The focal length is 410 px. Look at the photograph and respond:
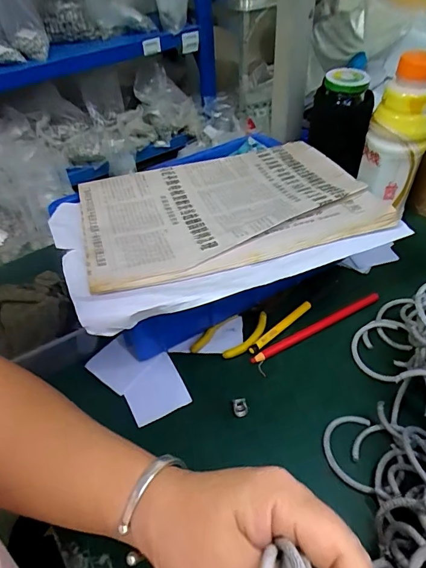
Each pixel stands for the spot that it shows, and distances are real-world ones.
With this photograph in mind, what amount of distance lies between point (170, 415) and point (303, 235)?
0.20m

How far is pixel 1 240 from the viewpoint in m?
1.98

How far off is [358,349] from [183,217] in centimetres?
21.3

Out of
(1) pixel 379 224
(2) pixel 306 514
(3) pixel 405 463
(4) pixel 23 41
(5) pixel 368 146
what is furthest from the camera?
(4) pixel 23 41

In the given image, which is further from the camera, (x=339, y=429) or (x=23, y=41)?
(x=23, y=41)

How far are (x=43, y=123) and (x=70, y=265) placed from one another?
2237 millimetres

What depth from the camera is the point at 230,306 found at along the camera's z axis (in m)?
0.42

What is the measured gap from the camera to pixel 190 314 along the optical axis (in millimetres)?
416

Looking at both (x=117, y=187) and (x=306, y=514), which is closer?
(x=306, y=514)

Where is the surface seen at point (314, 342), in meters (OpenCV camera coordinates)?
(0.100, 0.058, 0.409)

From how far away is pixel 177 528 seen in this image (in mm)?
189

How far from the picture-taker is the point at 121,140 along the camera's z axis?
2.08m

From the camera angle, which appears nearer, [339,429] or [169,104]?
[339,429]

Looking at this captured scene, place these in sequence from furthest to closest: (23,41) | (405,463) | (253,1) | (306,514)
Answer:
(23,41) > (253,1) > (405,463) > (306,514)

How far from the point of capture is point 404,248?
50.8 cm

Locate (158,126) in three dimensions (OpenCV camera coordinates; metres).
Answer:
(-0.291, -0.849, 2.220)

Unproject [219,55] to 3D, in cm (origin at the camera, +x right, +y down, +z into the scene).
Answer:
(3.2, -104.7, 188.5)

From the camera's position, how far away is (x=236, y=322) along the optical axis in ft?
1.42

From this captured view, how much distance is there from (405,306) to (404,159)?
16.6cm

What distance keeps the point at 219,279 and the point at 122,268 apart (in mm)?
82

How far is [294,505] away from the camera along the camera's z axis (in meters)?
0.18

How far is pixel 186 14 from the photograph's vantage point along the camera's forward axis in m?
1.71

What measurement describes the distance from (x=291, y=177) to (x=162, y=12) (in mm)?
1578
